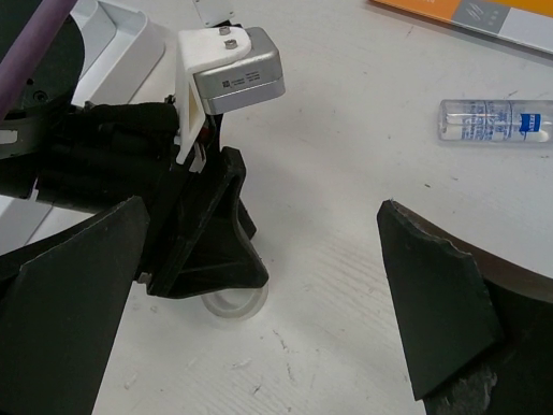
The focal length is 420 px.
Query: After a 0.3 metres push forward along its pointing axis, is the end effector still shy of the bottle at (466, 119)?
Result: No
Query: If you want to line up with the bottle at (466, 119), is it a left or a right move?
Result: Right
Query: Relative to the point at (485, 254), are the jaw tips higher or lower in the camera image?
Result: Higher
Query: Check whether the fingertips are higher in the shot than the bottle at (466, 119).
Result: No
